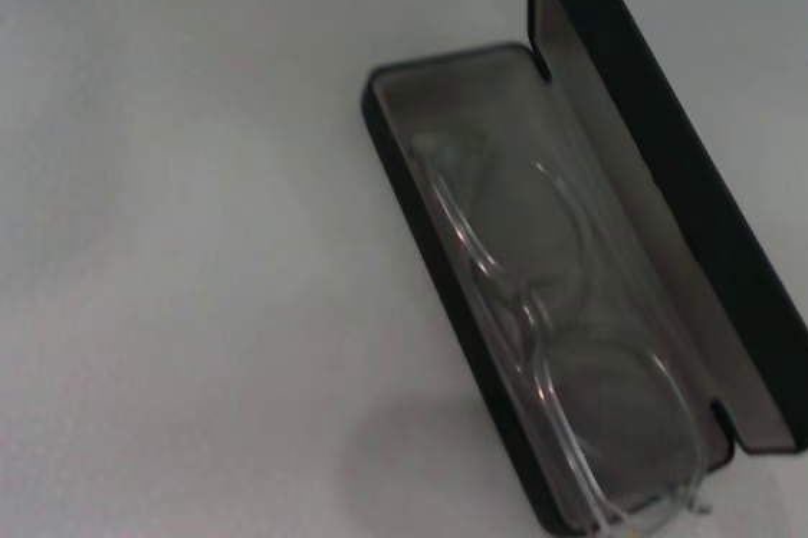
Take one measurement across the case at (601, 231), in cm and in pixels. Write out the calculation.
True span ≈ 8.7 cm
Edges: (447, 313), (716, 172)
Apparent span = √((716 − 447)² + (313 − 172)²) = 304 px
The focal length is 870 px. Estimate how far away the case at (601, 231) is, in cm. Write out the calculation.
Distance from the camera = focal length × true span ÷ apparent span = 870 × 8.7 ÷ 304 = 24.9 cm
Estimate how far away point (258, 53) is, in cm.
27.4
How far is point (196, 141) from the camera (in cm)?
25.5
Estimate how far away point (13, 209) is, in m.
0.231
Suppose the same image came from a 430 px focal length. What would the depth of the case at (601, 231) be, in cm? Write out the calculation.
Distance from the camera = focal length × true span ÷ apparent span = 430 × 8.7 ÷ 304 = 12.3 cm
